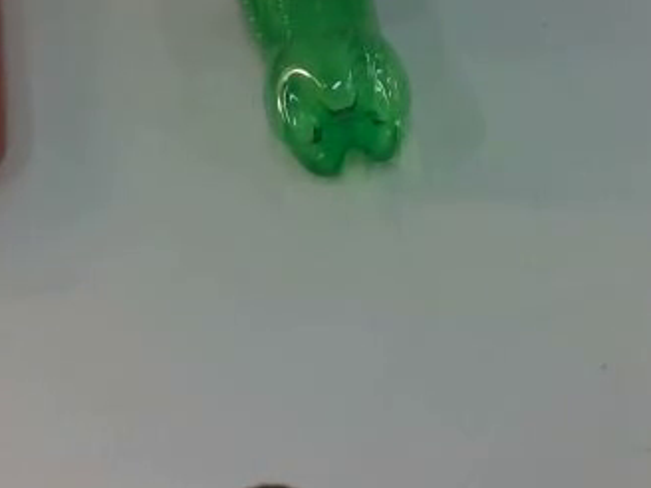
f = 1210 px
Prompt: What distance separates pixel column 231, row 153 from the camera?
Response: It's 533 mm away.

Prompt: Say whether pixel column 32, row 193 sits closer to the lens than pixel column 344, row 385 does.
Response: no

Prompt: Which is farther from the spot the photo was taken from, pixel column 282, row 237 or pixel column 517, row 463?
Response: Pixel column 282, row 237 is the more distant one.

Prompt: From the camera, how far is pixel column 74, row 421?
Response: Maybe 449 mm.

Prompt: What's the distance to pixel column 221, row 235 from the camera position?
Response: 503 mm.

